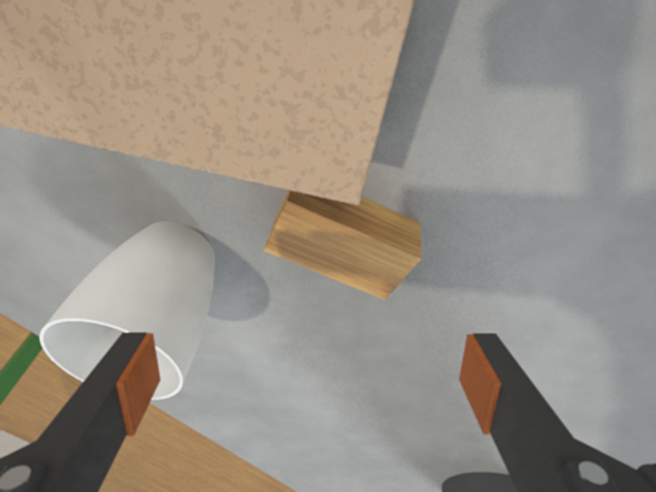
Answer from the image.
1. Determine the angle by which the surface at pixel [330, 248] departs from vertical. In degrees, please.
90
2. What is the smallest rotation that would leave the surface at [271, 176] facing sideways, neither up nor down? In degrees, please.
90
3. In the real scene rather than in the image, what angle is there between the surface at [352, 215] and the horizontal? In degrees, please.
90
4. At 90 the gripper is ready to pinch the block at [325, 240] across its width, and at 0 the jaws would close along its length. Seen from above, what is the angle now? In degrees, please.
22
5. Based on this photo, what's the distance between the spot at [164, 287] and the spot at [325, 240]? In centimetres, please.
7.6
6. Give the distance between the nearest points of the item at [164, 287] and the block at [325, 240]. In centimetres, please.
3.9
